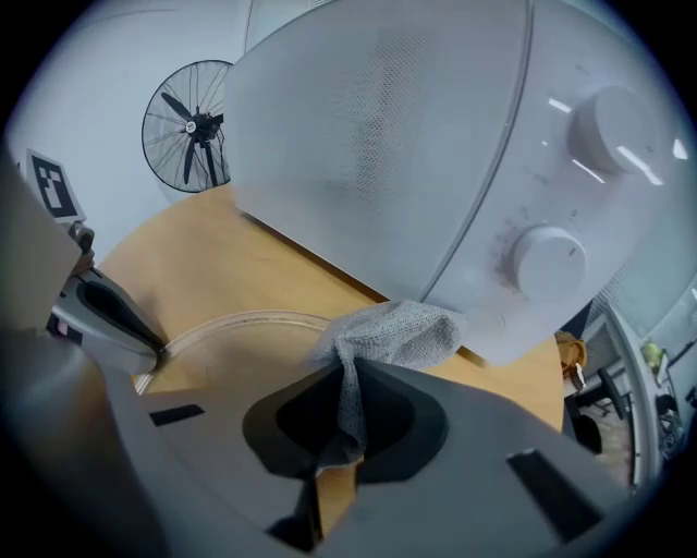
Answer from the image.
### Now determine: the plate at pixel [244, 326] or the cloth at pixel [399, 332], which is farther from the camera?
plate

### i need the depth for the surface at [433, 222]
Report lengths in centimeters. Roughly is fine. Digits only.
9

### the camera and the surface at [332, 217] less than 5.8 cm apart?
no

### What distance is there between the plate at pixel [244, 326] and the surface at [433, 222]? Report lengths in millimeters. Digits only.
164

